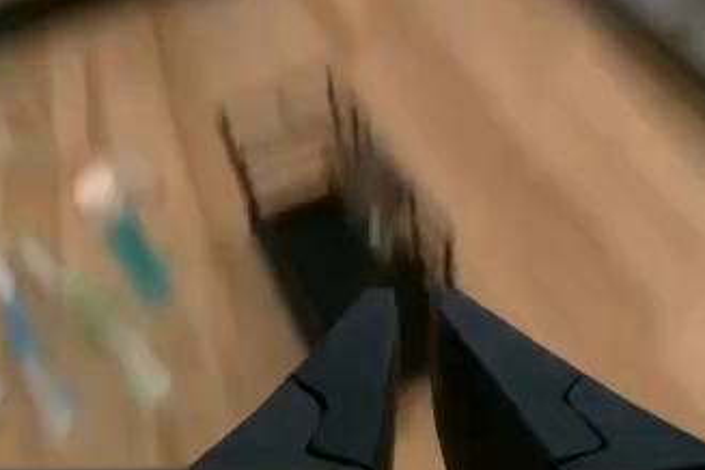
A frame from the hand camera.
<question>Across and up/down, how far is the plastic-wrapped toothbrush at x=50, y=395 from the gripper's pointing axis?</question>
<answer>18.8 cm left and 19.0 cm down.</answer>
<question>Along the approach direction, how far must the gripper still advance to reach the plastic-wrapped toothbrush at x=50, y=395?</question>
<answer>About 24.4 cm.</answer>
